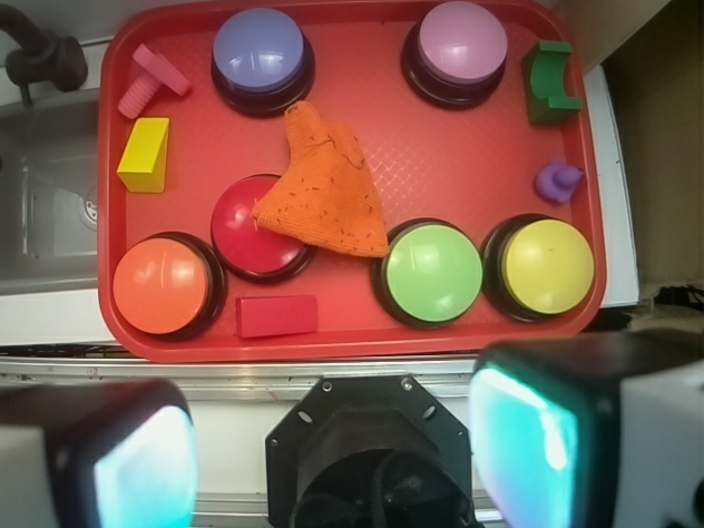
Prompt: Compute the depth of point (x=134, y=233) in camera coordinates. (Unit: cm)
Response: roughly 28.7 centimetres

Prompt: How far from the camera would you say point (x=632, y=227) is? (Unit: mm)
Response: roughly 325 millimetres

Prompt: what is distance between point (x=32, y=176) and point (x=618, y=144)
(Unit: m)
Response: roughly 0.523 metres

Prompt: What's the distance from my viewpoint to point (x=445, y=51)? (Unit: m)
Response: roughly 0.286 metres

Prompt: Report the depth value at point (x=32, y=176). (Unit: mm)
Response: roughly 285 millimetres

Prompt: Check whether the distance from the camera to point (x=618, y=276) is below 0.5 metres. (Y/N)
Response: Y

